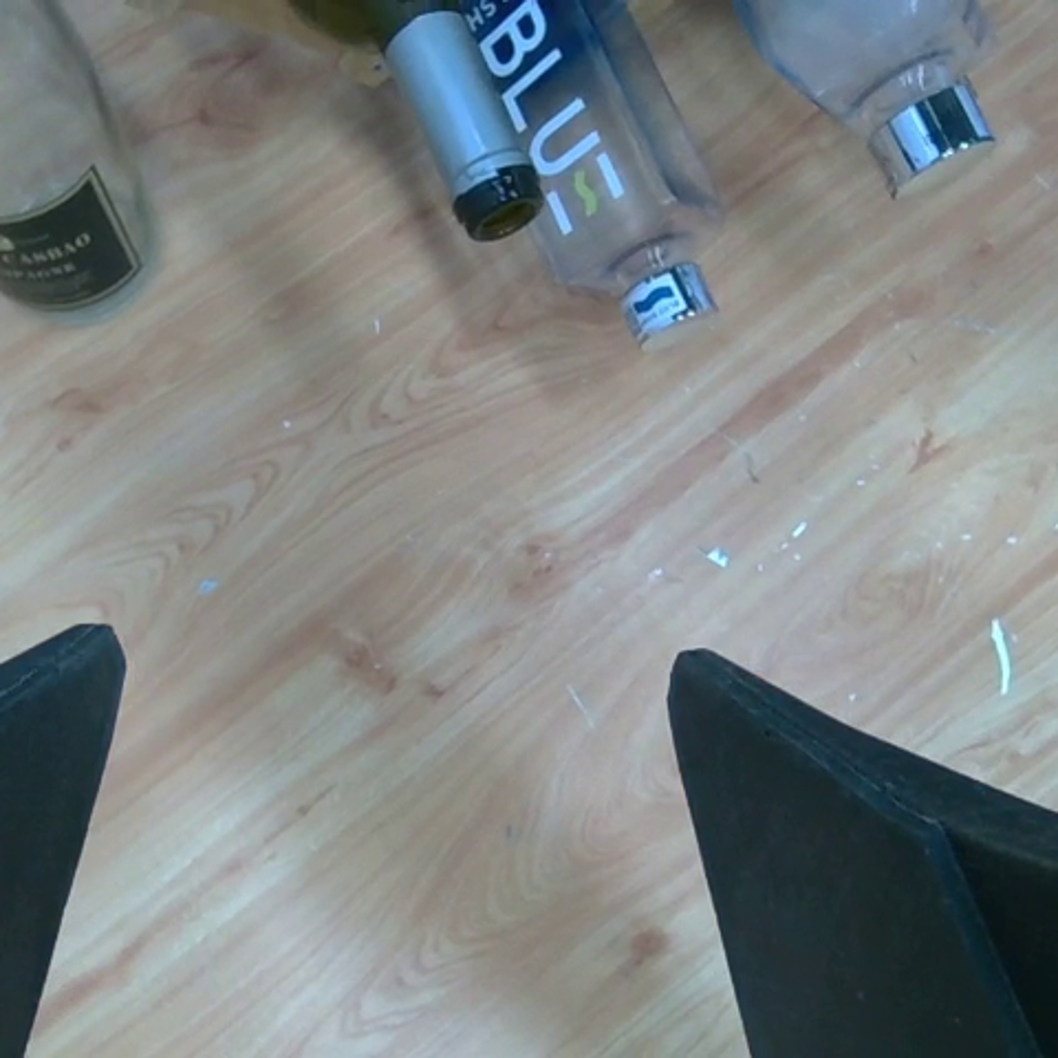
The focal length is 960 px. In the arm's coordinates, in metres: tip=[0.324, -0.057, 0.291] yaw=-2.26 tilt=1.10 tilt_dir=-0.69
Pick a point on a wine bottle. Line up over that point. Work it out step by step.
Wine bottle: pixel (492, 164)
Where the gripper would land: (404, 724)
Gap right in the image ~ 0.026 m
Gap up in the image ~ 0.162 m
Image right, in the arm's axes = (cos(yaw), sin(yaw)) = (cos(-2.26), sin(-2.26)) = (-0.636, -0.772)
Image up, in the arm's axes = (-sin(yaw), cos(yaw)) = (0.772, -0.636)
Move = gap right * image right + gap up * image up = 0.026 * (-0.636, -0.772) + 0.162 * (0.772, -0.636) = (0.109, -0.123) m
Target = tip + move = (0.324, -0.057) + (0.109, -0.123) = (0.433, -0.180) m
Length of the move = sqrt(0.109**2 + (-0.123)**2) = 0.164 m
Lined up before moving (within 0.02 m)? 0.164 >= 0.02, so no
